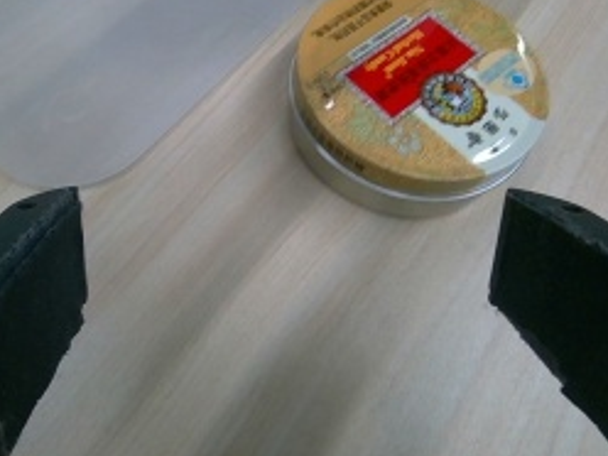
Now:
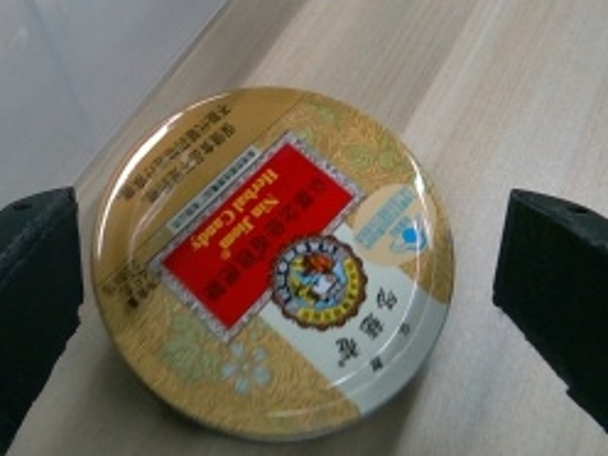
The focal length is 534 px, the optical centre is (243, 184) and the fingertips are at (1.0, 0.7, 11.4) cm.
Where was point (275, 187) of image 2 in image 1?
[422, 41]
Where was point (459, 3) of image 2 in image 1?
out of view
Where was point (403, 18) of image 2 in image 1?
out of view
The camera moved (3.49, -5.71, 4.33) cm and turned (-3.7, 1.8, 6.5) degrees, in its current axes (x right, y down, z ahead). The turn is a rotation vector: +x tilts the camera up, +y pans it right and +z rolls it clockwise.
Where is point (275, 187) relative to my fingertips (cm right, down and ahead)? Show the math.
Same point in image 1: (422, 41)
Lens distortion: small
Corrected for the turn = (422, 41) rotated by (3.7, -1.8, -6.5) degrees = (388, -14)
Shift in y = -14 − 187 = -201 px
Pixels from centre = -14 − 184 = -198 px
Depth = (focal length × move down − pixels from centre × move ahead) / shift = (534 × (-5.71) − (-198) × 4.33) / (-201) = (-3049.14 − (-857.34)) / (-201) = -2191.8 / (-201) = 10.9 cm
Right of the camera = (x − centre x) × depth / focal length = (275 − 243) × 10.9 / 534 = 0.7 cm
Down from the camera = (y − centre y) × depth / focal length = (187 − 184) × 10.9 / 534 = 0.1 cm
Offset = (right, down, depth) − fingertips = (0.7, 0.1, 10.9) − (1.0, 0.7, 11.4) = (-0.3, -0.6, -0.5) cm
Between the fingers? yes
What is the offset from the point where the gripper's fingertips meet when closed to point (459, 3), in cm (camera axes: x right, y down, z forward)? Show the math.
Same point in image 1: out of view, so can't triangulate
Estimated depth ≈ 16.0 cm
Right of the camera = (x − centre x) × depth / focal length = (459 − 243) × 16.0 / 534 = 6.5 cm
Down from the camera = (y − centre y) × depth / focal length = (3 − 184) × 16.0 / 534 = -5.4 cm
Offset = (right, down, depth) − fingertips = (6.5, -5.4, 16.0) − (1.0, 0.7, 11.4) = (5.5, -6.1, 4.6) cm
Between the fingers? no
